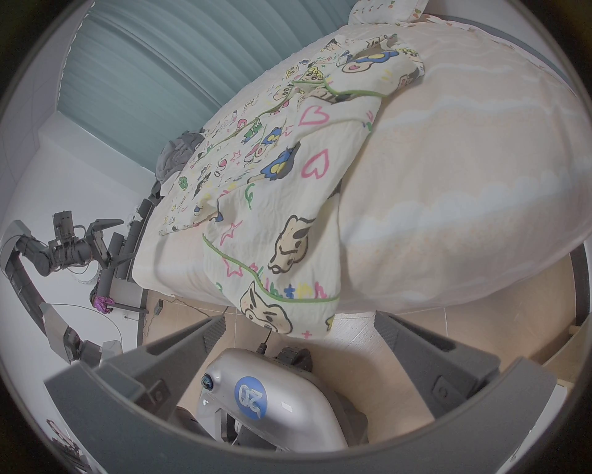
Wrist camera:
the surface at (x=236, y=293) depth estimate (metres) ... 0.131
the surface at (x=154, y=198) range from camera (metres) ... 0.744
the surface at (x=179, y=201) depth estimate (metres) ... 0.372
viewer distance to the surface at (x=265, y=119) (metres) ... 0.222
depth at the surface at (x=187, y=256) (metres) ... 0.212
